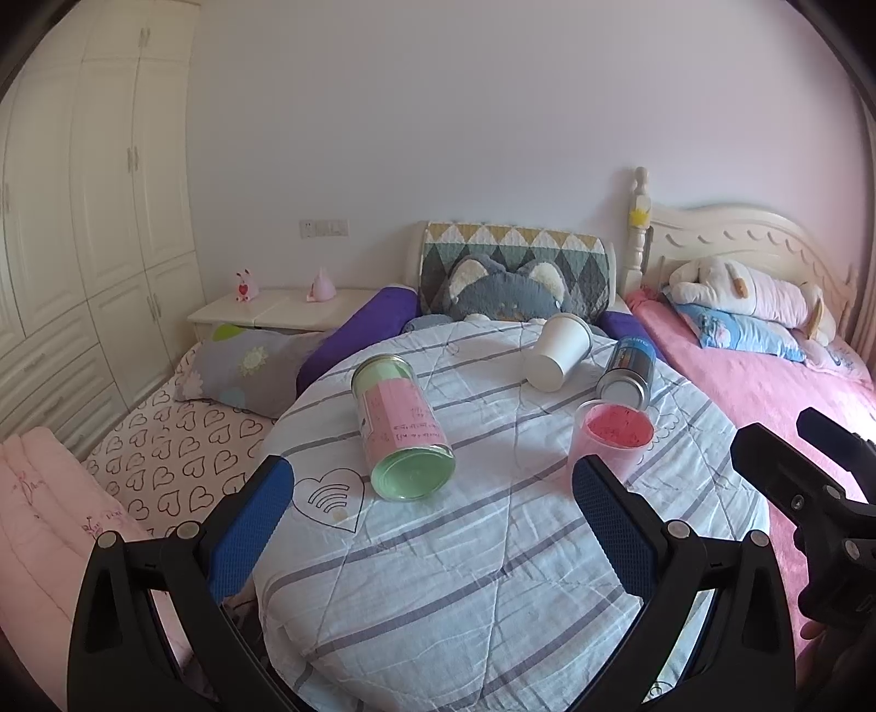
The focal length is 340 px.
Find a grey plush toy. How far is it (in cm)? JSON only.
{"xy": [482, 290], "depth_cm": 102.8}
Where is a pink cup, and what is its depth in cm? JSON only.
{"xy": [612, 431], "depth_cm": 26.0}
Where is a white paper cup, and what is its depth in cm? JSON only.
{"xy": [564, 342], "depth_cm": 39.1}
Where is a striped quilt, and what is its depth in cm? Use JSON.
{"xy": [482, 594], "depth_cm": 18.5}
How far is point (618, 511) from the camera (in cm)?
7.5
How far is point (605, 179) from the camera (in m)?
1.029
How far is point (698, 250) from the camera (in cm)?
100.3
